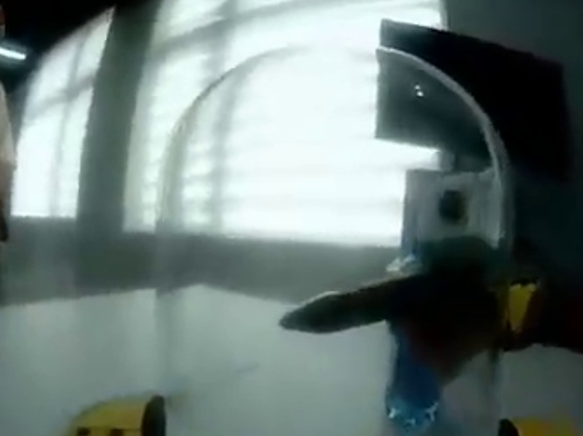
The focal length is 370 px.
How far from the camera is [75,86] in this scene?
2.567m

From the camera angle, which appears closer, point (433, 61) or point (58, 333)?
point (58, 333)

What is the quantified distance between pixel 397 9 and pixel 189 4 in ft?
4.560

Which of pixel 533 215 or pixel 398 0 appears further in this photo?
pixel 398 0

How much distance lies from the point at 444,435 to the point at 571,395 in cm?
22.7

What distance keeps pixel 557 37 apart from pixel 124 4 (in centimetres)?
293.6

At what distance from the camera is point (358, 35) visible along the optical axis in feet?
4.729

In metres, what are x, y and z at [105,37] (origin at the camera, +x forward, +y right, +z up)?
(2.459, -1.537, 1.470)

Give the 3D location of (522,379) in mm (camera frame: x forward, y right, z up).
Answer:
(435, 343, -239)

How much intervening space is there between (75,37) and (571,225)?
3770 millimetres

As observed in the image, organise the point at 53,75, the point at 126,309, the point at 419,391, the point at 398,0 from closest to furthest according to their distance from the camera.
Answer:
1. the point at 419,391
2. the point at 126,309
3. the point at 398,0
4. the point at 53,75

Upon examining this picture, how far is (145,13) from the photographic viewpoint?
2.264 m

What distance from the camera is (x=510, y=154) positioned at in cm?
94.0

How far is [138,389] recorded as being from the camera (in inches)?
16.63

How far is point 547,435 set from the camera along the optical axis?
0.236ft

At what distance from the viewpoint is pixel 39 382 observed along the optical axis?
38.4 cm

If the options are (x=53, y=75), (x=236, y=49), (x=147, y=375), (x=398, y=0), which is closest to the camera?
(x=147, y=375)

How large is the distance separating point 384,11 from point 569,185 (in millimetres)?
1033

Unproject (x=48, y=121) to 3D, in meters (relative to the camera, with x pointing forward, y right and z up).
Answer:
(2.731, -2.221, 0.910)

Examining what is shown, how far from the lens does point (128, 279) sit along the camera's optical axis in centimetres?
199.8

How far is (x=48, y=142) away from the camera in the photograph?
2.681 metres

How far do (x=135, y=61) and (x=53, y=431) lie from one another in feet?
8.128

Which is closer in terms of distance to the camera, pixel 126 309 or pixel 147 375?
pixel 147 375
